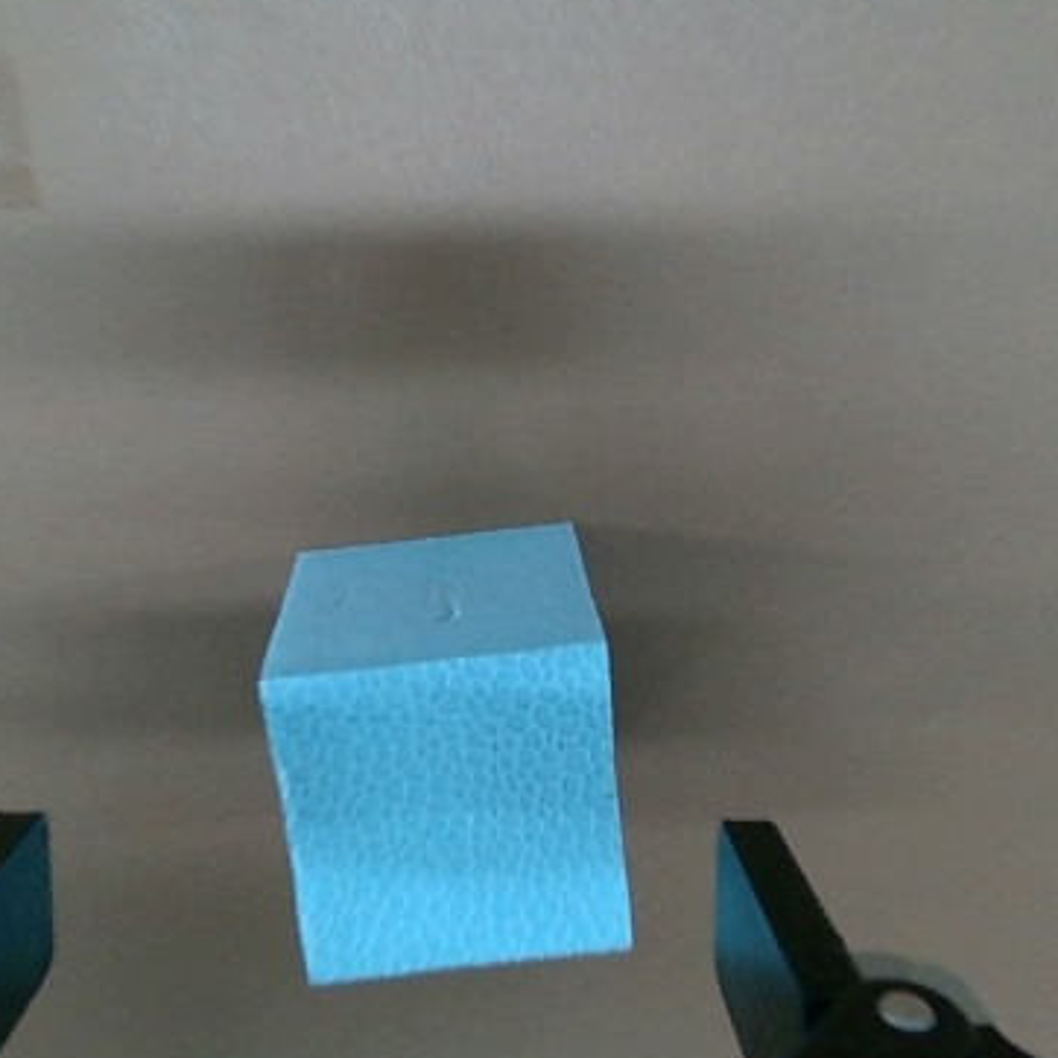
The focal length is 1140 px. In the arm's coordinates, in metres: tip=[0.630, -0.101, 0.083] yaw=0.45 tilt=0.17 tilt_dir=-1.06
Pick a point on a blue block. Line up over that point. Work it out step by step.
Blue block: pixel (434, 676)
Where the gripper would land: (397, 720)
Gap right in the image ~ 0.007 m
Gap up in the image ~ 0.008 m
Image right, in the arm's axes = (cos(yaw), sin(yaw)) = (cos(0.45), sin(0.45)) = (0.900, 0.435)
Image up, in the arm's axes = (-sin(yaw), cos(yaw)) = (-0.435, 0.900)
Move = gap right * image right + gap up * image up = 0.007 * (0.900, 0.435) + 0.008 * (-0.435, 0.900) = (0.003, 0.010) m
New position = tip + move = (0.630, -0.101) + (0.003, 0.010) = (0.633, -0.091) m
Length of the move = sqrt(0.003**2 + 0.010**2) = 0.010 m
Lined up before moving (within 0.02 m)? 0.010 < 0.02, so yes
